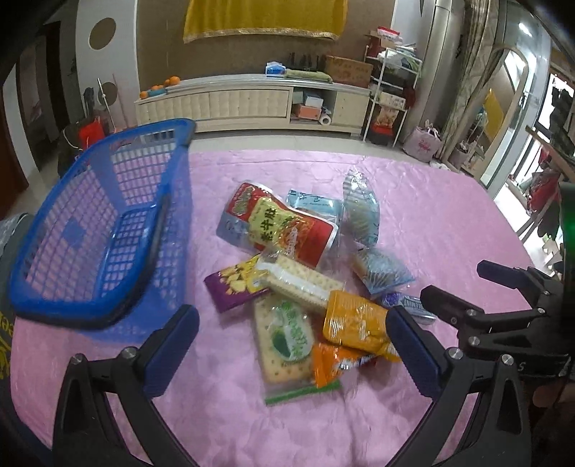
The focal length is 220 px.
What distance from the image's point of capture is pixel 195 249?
0.264 meters

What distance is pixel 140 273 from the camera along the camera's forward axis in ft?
0.332

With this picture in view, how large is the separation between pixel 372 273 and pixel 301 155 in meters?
0.308

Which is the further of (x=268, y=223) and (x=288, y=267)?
(x=268, y=223)

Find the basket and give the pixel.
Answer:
[97, 230]

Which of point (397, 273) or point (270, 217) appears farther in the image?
point (270, 217)

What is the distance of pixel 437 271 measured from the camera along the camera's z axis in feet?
0.899

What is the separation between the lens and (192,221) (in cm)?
29.6

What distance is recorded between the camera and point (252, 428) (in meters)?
0.143

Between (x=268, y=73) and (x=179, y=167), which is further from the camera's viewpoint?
(x=268, y=73)

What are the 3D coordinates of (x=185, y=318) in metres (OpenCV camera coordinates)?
(-0.050, 0.036, 0.091)

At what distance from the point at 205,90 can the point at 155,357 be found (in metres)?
1.554

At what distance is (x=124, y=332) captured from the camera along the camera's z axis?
159 millimetres

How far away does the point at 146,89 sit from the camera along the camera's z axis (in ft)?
3.995

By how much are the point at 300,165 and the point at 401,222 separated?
0.214 m

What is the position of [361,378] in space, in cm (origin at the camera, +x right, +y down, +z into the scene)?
(7.0, 13.7, 18.1)

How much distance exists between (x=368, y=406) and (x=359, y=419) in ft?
0.052

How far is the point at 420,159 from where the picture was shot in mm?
1501
